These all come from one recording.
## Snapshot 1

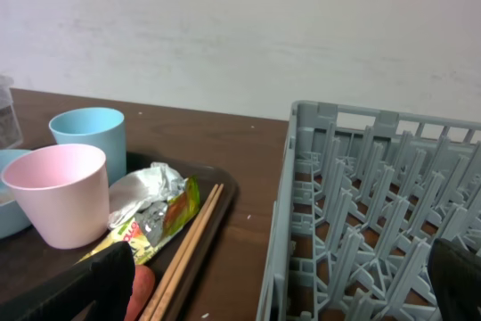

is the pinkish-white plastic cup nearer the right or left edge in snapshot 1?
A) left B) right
A) left
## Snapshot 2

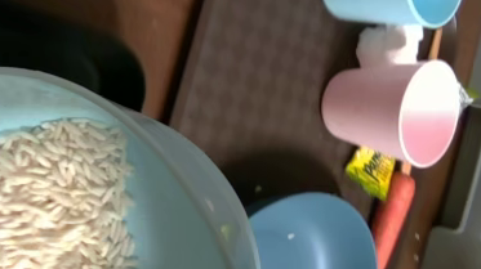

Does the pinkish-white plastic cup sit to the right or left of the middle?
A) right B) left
A) right
